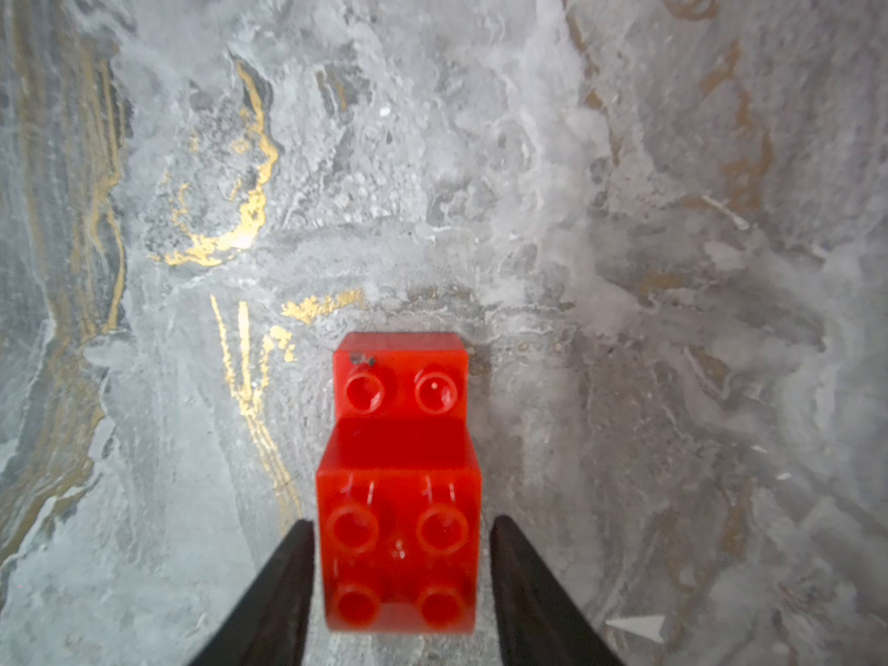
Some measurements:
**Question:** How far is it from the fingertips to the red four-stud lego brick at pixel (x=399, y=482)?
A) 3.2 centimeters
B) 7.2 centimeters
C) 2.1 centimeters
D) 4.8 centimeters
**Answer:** A

